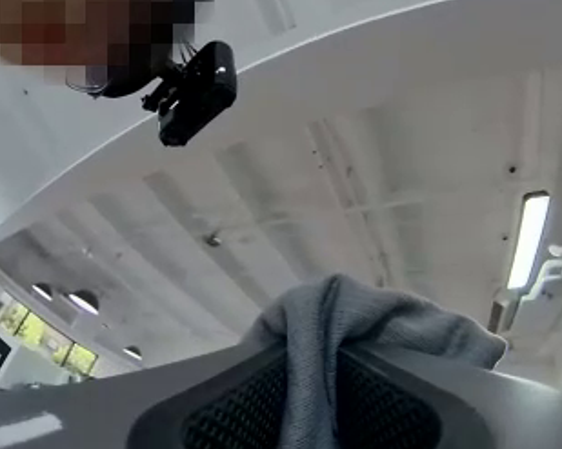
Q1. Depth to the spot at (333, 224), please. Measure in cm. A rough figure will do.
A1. That's 318 cm.

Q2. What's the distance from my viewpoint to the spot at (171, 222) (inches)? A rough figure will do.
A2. Estimated at 164 in.

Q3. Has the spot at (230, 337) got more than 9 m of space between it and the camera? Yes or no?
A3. No

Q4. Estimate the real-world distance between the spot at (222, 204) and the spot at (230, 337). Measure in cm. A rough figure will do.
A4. Looks like 508 cm.

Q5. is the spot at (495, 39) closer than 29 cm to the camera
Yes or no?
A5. No

